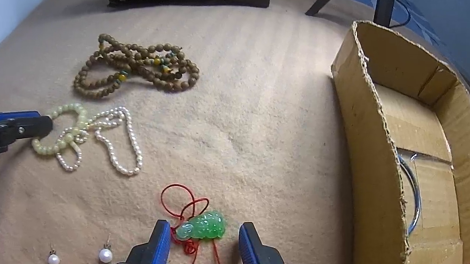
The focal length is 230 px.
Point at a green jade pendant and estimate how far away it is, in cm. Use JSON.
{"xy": [209, 224], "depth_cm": 13.0}
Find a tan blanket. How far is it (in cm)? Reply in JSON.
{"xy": [254, 139], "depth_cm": 15.7}
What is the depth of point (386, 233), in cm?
7.8
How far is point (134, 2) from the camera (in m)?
0.254
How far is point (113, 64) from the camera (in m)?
0.202
